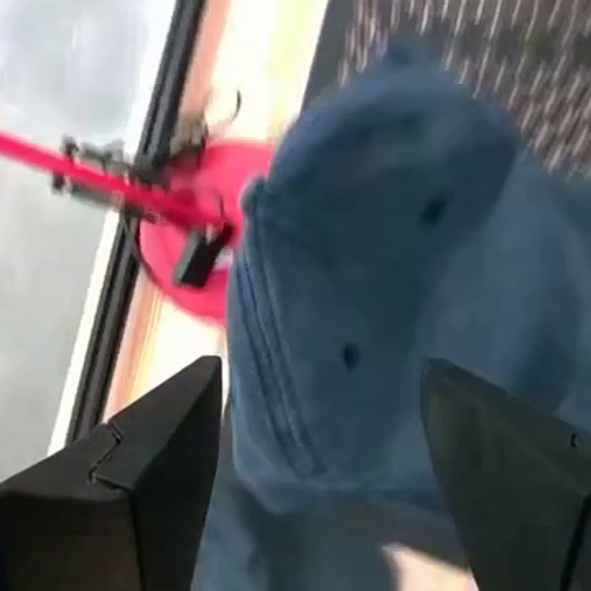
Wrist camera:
(1) How far apart are the jaw tips and the blue hat at x=404, y=280?
Solution: 118 mm
